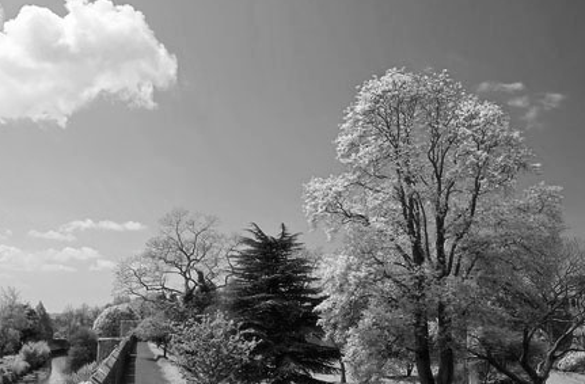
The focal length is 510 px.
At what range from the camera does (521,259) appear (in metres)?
19.5

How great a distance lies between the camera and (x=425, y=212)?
20.8 m

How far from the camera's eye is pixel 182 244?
4492 centimetres

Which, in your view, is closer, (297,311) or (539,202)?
(539,202)

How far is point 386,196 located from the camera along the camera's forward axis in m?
20.9

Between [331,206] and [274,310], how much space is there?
8542 millimetres

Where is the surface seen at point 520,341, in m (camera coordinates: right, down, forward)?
(11.45, 7.59, 26.74)

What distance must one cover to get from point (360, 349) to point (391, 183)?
21.5ft

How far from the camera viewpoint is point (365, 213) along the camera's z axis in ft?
70.0

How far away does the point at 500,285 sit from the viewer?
1968cm

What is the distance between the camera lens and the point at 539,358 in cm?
3259

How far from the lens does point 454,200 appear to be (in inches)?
830

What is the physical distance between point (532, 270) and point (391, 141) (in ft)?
24.0

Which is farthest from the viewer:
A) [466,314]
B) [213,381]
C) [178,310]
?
[178,310]

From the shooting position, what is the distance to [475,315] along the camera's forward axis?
1808 cm

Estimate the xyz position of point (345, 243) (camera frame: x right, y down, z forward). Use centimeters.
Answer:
(204, 205, 2029)

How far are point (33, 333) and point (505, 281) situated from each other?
73843 millimetres

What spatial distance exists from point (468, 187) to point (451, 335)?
586cm

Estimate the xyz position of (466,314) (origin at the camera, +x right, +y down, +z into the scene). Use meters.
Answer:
(5.96, 4.25, 18.16)

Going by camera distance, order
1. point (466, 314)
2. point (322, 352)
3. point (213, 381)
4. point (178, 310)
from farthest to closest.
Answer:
1. point (178, 310)
2. point (322, 352)
3. point (213, 381)
4. point (466, 314)

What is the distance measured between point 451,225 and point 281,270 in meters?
10.7

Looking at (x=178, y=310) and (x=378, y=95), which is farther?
(x=178, y=310)

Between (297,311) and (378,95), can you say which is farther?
(297,311)
